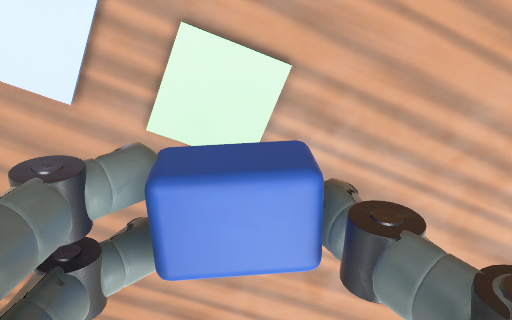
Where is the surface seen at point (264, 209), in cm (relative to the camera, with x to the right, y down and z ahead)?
(0.2, 1.2, 10.6)

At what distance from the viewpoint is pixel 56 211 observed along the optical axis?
91 millimetres

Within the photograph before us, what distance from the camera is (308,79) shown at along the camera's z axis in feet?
0.857

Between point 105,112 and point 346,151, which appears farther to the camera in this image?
point 346,151

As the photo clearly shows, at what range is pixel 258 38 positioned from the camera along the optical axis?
25.0 centimetres

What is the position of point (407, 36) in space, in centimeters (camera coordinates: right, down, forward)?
(8.8, -7.2, 25.6)

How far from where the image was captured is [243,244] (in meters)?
0.110

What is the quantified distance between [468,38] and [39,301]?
259mm

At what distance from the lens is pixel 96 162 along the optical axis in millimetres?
105

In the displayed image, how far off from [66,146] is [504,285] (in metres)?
0.246

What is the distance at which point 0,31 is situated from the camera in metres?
0.233

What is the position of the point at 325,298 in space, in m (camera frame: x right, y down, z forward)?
(0.052, 0.103, 0.327)

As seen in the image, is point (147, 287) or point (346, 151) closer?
point (346, 151)

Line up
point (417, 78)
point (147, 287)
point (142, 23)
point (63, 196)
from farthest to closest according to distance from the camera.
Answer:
point (147, 287) → point (417, 78) → point (142, 23) → point (63, 196)

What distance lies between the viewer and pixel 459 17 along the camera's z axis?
0.834ft

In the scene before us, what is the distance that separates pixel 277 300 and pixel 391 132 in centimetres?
14.7

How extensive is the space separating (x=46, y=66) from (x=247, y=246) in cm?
18.8

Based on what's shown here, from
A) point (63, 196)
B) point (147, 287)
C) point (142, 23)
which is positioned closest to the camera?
point (63, 196)

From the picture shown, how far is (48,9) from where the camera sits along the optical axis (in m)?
0.230

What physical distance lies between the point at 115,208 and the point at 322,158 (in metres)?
0.190

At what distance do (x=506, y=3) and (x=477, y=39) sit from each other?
0.024 metres

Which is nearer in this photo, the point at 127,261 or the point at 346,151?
the point at 127,261

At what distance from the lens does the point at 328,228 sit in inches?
4.49
